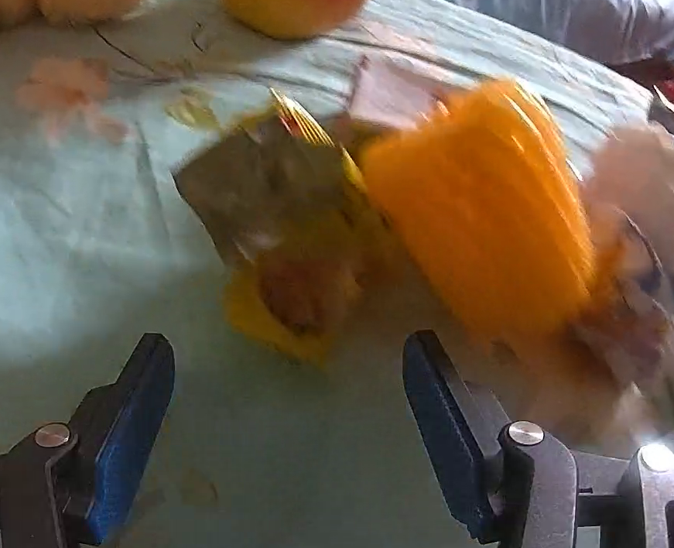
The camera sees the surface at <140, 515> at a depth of 4.8 in.
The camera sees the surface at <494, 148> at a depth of 5.1 in.
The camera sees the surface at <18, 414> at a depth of 4.9 in.
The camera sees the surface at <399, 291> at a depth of 7.5 in.
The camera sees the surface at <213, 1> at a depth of 11.3 in.
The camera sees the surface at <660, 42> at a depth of 46.2 in.
